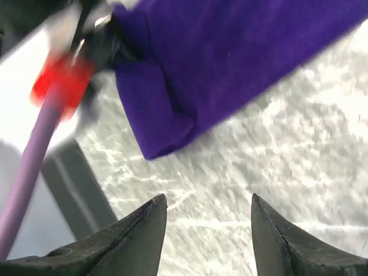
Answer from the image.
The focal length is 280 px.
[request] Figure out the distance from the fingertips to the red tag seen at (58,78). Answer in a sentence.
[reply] The gap from the gripper tips to the red tag seen at (58,78) is around 9.6 cm.
